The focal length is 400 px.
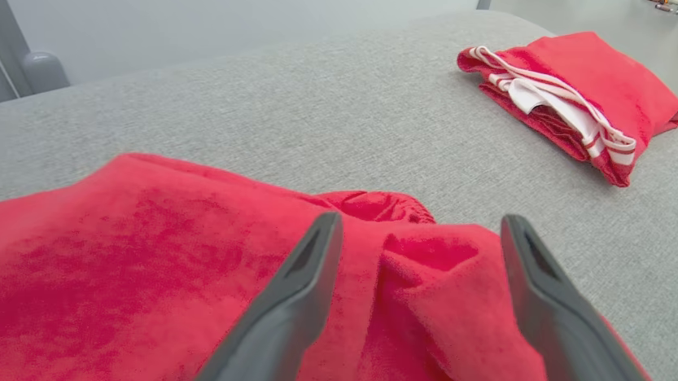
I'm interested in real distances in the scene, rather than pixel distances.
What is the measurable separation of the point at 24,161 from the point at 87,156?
3.4 cm

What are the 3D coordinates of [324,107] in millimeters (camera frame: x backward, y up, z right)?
(-322, 66, -10)

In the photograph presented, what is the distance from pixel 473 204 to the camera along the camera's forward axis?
25.9cm

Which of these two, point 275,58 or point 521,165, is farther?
point 275,58

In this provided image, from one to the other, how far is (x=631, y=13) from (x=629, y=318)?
6.892 ft

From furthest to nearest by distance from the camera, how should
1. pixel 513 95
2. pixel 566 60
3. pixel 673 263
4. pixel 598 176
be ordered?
pixel 566 60
pixel 513 95
pixel 598 176
pixel 673 263

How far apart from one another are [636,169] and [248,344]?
0.37 metres

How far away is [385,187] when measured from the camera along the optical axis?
263mm

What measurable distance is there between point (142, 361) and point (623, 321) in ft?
0.83

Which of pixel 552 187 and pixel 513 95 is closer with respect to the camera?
pixel 552 187

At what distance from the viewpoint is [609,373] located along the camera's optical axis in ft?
0.18

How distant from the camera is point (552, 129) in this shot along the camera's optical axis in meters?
0.31

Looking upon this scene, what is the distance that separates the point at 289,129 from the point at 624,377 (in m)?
0.27

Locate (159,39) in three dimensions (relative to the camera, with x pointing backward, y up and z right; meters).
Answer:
(-0.655, 0.227, -0.266)

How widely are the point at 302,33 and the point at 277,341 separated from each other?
2.597 feet

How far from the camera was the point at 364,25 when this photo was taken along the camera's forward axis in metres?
0.87

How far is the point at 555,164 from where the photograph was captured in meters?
0.30

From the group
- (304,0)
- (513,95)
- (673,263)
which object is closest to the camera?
(673,263)

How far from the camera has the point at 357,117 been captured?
316 mm

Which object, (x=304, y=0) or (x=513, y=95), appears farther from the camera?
(x=304, y=0)

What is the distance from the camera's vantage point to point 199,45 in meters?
0.70

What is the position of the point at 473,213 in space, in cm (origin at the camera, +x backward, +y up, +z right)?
(-25.3, -1.5, 8.8)

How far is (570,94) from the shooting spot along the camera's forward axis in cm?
30.0
